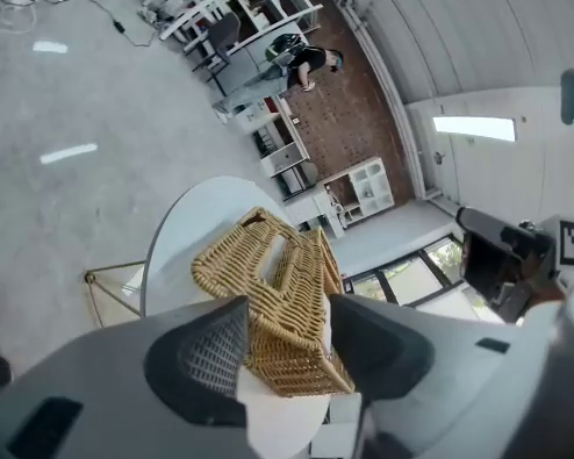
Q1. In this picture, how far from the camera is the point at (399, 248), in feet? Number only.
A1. 8.7

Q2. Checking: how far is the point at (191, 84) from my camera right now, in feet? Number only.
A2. 4.5

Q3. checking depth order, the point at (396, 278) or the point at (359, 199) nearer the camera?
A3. point at (396, 278)

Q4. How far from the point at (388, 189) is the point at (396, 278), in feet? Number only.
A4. 5.3

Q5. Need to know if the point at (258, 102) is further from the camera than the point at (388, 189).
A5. No

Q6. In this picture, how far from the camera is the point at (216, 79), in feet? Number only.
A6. 6.6

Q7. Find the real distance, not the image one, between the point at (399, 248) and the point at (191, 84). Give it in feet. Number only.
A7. 12.2

